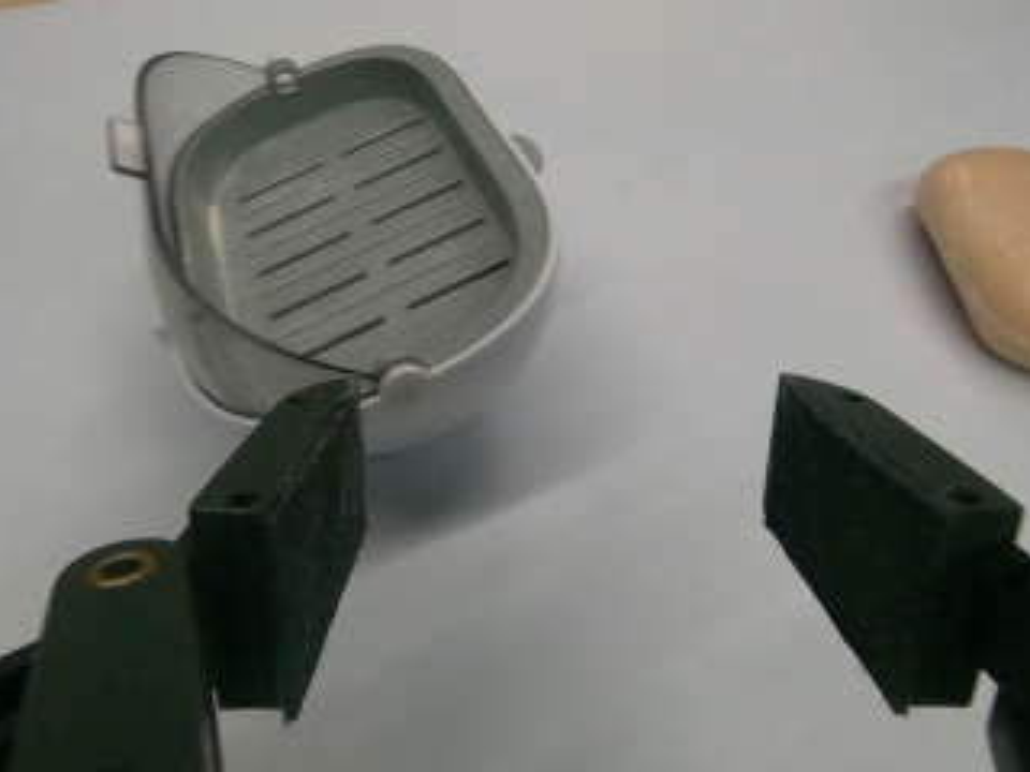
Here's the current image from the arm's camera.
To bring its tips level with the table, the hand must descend 5.5 cm.
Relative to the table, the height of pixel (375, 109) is 3.8 cm.
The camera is 14.7 cm above the table.
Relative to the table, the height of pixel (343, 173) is 3.3 cm.
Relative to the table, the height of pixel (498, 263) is 3.9 cm.
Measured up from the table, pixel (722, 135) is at 0.0 cm.
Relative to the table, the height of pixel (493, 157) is 5.3 cm.
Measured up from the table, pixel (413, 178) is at 3.7 cm.
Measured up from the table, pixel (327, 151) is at 3.3 cm.
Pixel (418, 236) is 3.6 cm above the table.
